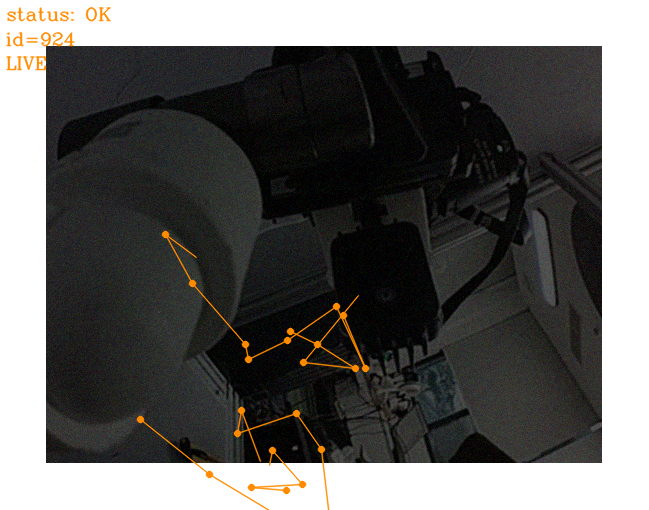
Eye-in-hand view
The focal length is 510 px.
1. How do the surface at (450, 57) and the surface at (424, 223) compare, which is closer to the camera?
The surface at (424, 223).
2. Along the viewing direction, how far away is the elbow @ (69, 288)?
4.9 centimetres.
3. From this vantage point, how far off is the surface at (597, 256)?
313.5 centimetres.
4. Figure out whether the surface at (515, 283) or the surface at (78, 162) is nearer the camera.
The surface at (78, 162).
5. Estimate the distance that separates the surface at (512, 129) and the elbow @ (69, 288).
81.3 centimetres.
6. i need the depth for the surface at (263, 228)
79.4 centimetres.
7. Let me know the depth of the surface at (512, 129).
76.6 centimetres.
